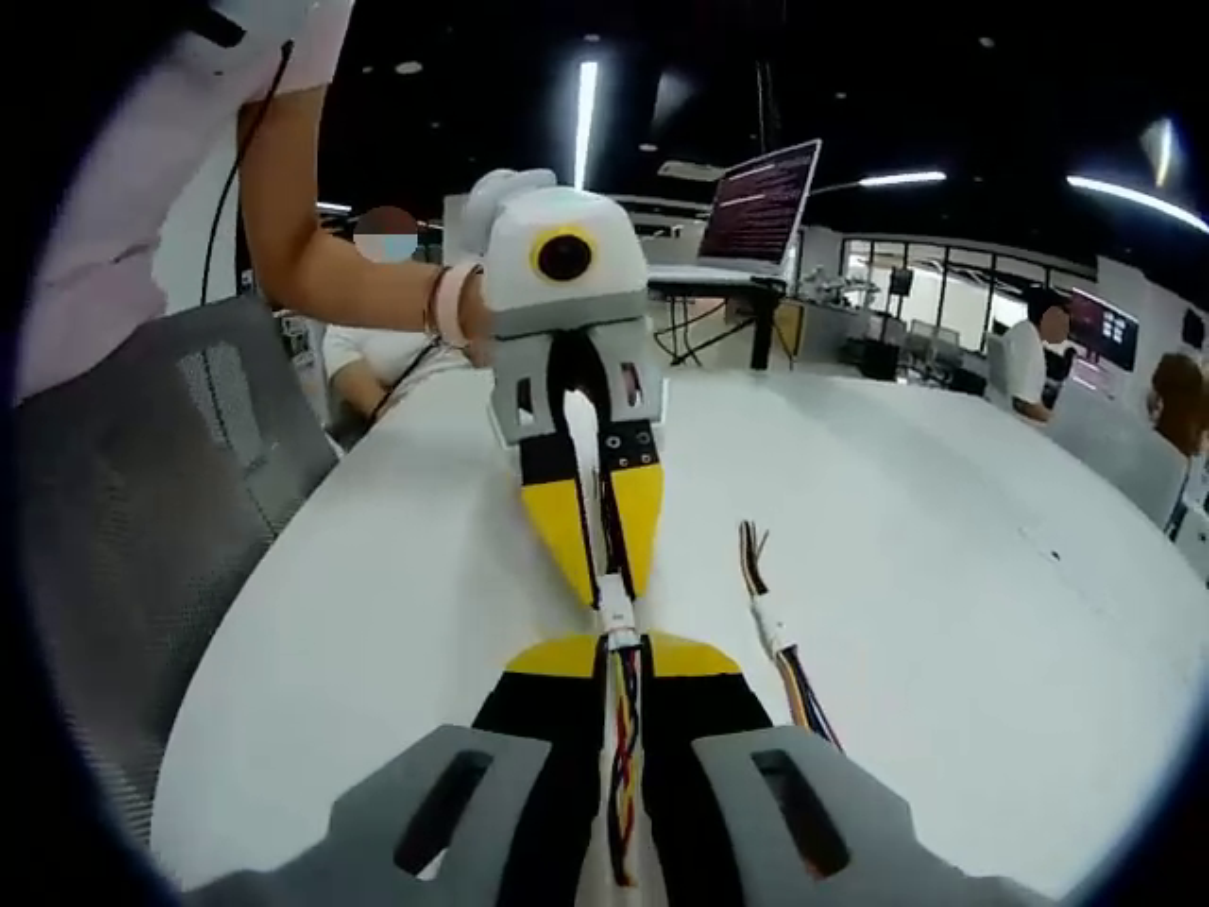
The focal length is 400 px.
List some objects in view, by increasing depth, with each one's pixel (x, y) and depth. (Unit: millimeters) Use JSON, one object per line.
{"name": "laptop", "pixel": [756, 212], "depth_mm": 538}
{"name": "gray mesh office chair", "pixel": [945, 344], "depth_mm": 3544}
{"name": "gray mesh office chair", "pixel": [919, 339], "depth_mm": 3939}

